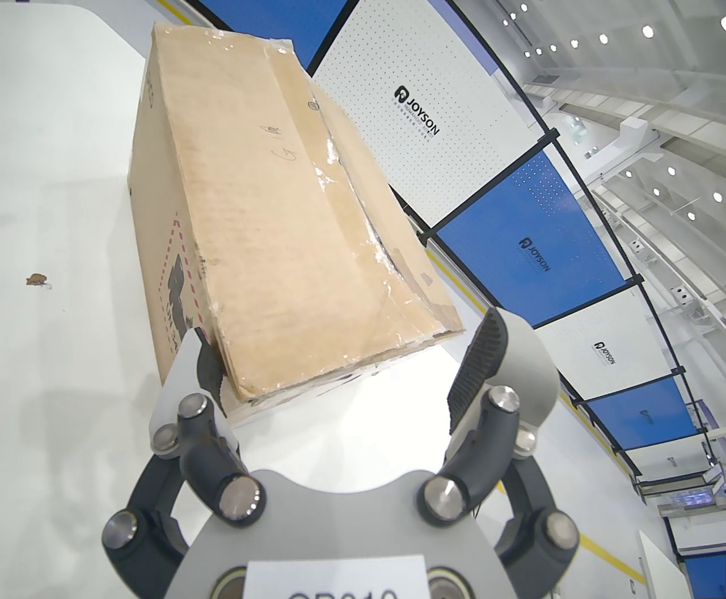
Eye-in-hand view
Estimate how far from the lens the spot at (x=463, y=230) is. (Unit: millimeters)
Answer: Its depth is about 2404 millimeters.
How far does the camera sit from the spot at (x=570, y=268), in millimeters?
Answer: That's 2355 millimeters.
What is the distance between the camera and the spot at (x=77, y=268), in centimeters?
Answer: Its depth is about 24.6 centimeters.
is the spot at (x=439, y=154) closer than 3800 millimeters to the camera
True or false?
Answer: True
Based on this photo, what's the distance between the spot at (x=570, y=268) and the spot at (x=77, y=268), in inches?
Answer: About 119.8 inches, straight-line.
